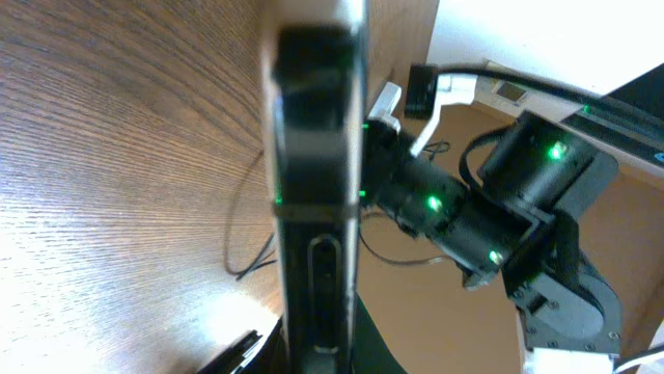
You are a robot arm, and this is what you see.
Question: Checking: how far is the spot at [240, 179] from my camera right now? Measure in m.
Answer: 0.278m

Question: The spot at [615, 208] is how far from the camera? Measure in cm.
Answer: 84.9cm

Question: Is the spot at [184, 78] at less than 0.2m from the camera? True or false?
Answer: True

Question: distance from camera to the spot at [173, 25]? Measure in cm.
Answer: 14.9cm

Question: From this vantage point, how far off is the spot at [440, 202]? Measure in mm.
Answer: 261mm

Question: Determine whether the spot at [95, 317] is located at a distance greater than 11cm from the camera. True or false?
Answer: True

